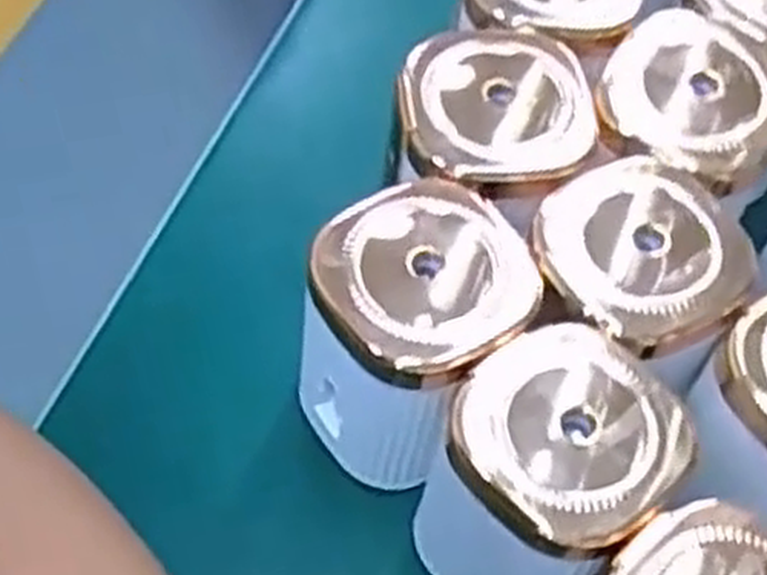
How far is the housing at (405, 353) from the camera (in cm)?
32.2
